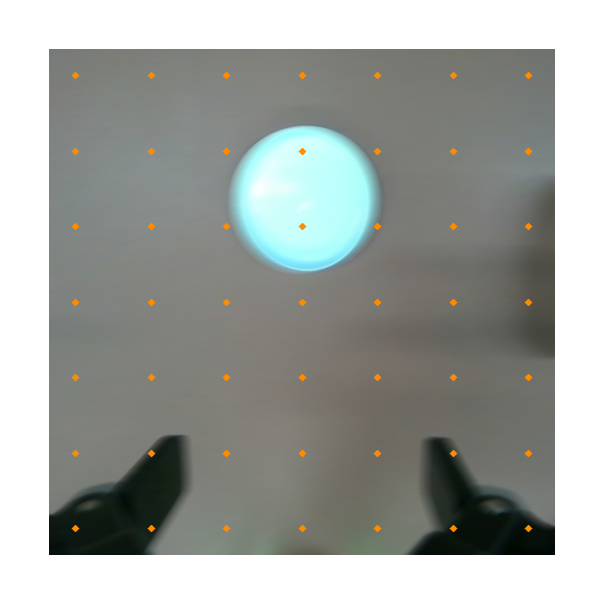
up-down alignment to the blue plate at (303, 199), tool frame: 17.2 centimetres up.
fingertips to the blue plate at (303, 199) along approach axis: 40.1 centimetres.
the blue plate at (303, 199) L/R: Left.
